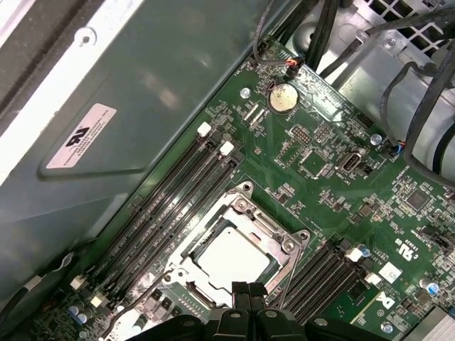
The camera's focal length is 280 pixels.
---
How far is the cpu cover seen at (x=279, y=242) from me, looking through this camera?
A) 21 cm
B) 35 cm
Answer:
A
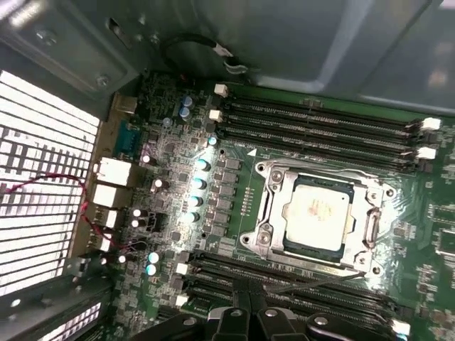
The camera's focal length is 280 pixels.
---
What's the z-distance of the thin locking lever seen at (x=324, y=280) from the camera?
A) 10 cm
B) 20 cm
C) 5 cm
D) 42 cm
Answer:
B
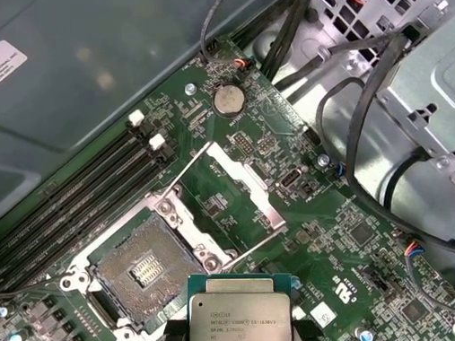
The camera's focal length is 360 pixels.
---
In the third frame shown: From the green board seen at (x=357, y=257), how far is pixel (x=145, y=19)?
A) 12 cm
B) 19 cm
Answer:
B
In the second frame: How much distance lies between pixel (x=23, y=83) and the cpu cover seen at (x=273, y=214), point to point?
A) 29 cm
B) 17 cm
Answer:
B
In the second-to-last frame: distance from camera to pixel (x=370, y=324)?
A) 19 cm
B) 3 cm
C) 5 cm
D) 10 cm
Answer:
A
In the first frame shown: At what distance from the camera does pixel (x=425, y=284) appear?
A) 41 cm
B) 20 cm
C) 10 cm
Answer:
B
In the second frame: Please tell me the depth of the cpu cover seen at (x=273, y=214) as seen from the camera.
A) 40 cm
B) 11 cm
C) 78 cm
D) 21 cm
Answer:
D
